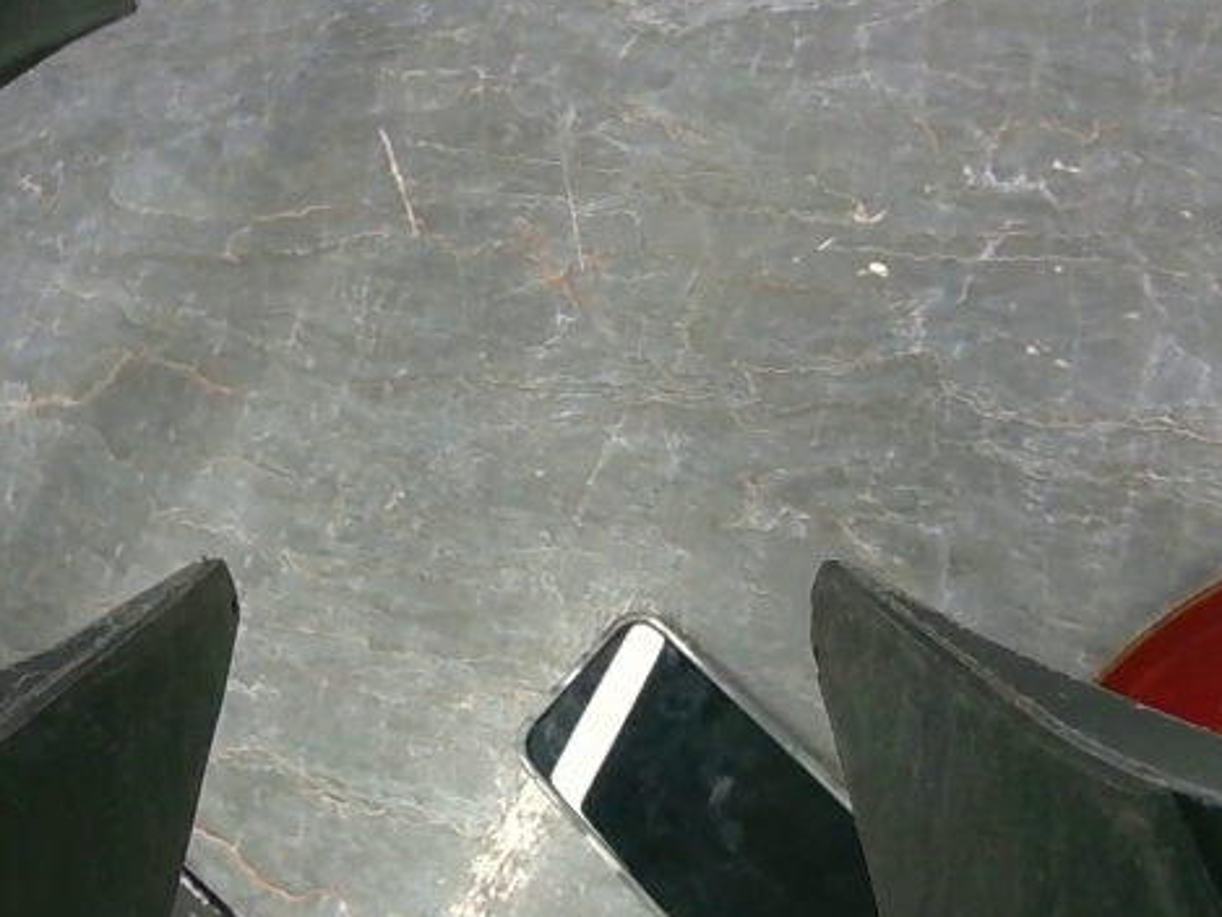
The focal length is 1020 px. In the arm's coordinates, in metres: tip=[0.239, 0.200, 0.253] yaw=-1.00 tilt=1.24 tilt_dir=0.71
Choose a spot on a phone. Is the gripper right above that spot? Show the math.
Phone: at (733, 834)
Spot straight below the gripper: (780, 719)
Error right in the picture ~ -0.018 m
Error up in the picture ~ -0.039 m
Picture right, in the arm's axes = (cos(yaw), sin(yaw)) = (cos(-1.00), sin(-1.00)) = (0.540, -0.841)
Picture up, in the arm's axes = (-sin(yaw), cos(yaw)) = (0.841, 0.540)
Move = error right * picture right + error up * picture up = -0.018 * (0.540, -0.841) + (-0.039) * (0.841, 0.540) = (-0.043, -0.006) m
New position = tip + move = (0.239, 0.200) + (-0.043, -0.006) = (0.196, 0.194) m
Length of the move = sqrt((-0.043)**2 + (-0.006)**2) = 0.043 m
Lined up (within 0.02 m)? 0.043 >= 0.02, so no
